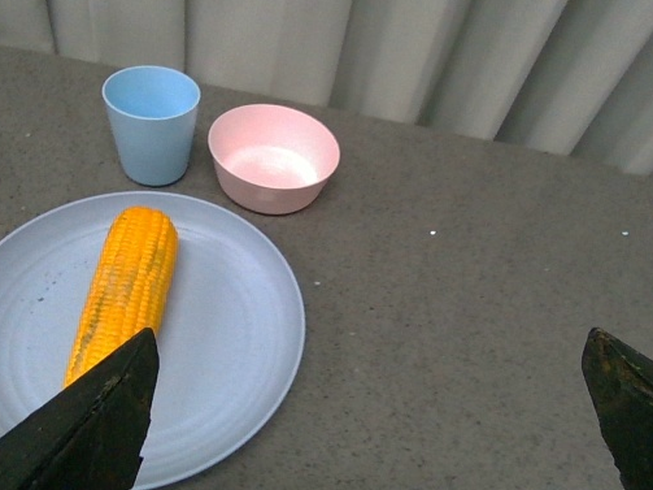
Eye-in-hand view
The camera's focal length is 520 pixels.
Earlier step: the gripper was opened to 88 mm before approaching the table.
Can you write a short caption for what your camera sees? A toy-like ear of corn rests on a pale plate, with a blue cup and a pink bowl nearby on a speckled grey-brown table.
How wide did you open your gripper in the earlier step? I opened my gripper to 88 mm.
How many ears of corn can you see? I can see one ear of corn.
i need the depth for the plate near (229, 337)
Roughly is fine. 37 centimetres.
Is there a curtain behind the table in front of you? Yes, a pale curtain hangs behind the table.
